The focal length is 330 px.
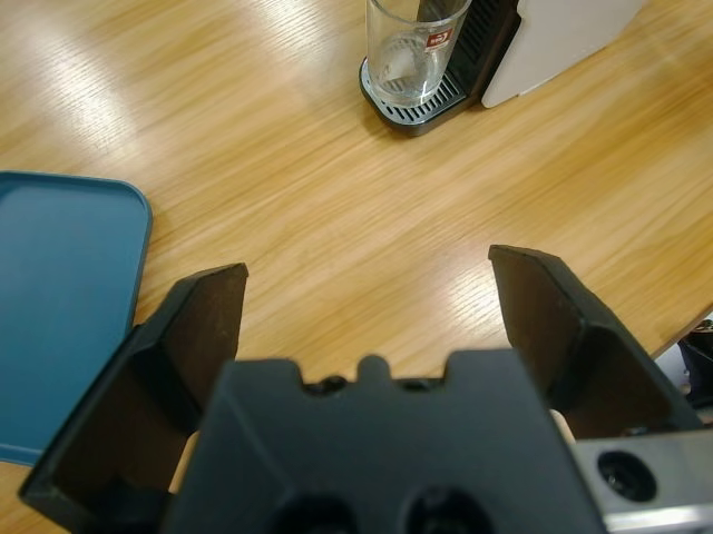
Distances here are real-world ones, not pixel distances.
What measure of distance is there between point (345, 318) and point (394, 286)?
0.170ft

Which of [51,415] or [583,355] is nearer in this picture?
[583,355]

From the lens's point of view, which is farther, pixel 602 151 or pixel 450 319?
pixel 602 151

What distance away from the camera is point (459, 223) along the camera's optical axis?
11.97 inches

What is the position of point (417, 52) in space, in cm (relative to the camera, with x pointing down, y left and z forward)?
(-16.4, -3.7, 22.9)

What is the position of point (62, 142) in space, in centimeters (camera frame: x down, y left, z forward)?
(-13.4, 27.8, 29.8)

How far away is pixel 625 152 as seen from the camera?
1.056 feet

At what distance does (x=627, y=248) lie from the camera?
12.08 inches

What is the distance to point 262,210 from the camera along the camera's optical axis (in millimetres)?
298

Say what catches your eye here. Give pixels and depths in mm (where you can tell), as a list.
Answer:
- teal tray (61,302): 277 mm
- empty glass (412,50)

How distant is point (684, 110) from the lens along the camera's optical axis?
33.3 centimetres

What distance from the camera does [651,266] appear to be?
0.305 metres

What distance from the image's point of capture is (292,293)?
28.9 centimetres

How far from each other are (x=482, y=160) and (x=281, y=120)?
0.194 meters

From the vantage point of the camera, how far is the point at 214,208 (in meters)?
0.296

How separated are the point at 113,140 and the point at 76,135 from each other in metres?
0.036

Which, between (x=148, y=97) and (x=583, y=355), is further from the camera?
(x=148, y=97)

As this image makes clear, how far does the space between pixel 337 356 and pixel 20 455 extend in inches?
10.52
